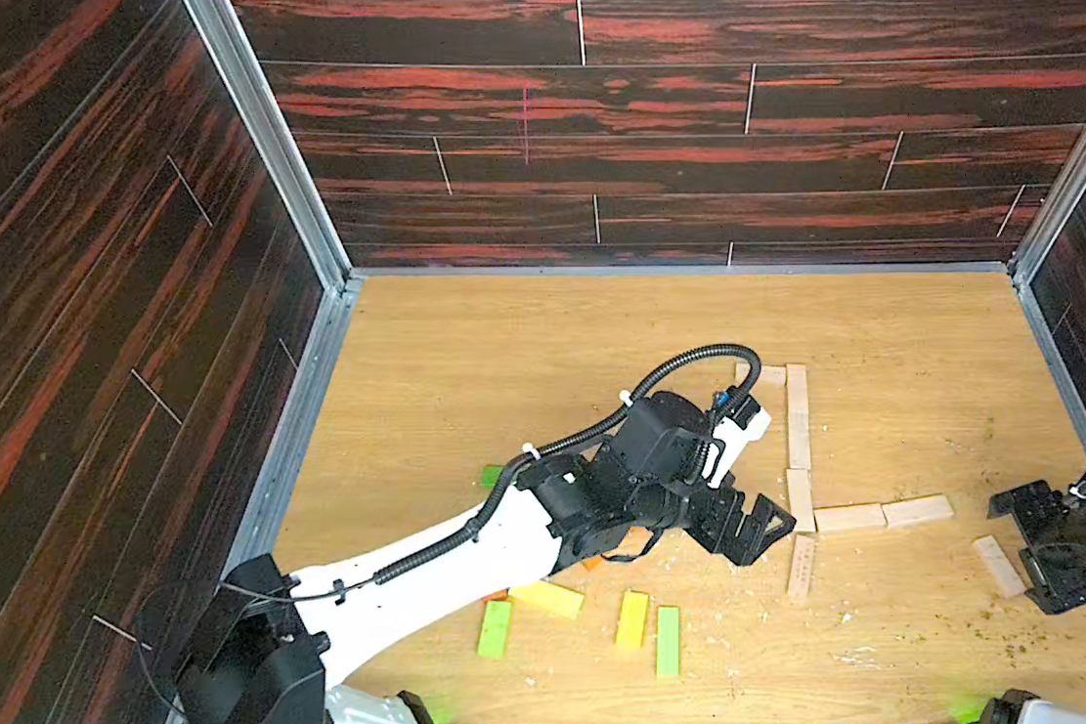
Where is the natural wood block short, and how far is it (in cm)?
(833, 518), 91.0 cm
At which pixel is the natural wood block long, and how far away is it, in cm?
(797, 375), 106.6 cm
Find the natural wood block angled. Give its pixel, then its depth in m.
(919, 509), 0.957 m
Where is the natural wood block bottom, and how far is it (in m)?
(802, 569), 0.883 m
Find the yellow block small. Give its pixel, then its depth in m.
(630, 634), 0.837 m
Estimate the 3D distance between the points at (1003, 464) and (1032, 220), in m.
0.435
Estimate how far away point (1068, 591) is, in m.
0.751
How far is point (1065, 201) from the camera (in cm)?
111.8
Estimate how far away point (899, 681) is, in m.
0.814
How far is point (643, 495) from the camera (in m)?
0.619
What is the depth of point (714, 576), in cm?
89.0
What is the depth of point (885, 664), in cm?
82.4
